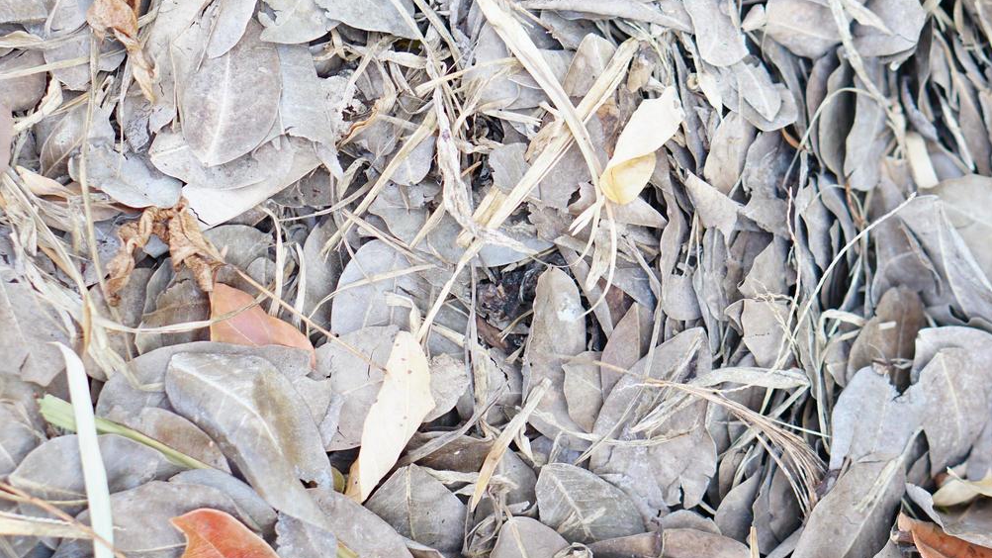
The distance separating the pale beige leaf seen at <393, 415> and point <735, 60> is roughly 13.7 centimetres.
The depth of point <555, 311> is 34.4 centimetres.
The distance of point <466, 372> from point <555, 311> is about 3.0 centimetres.
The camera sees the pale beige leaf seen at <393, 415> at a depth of 33.1 centimetres.
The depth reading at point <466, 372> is 34.4 centimetres.
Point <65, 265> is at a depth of 31.8 centimetres.
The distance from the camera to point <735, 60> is 35.1 centimetres.
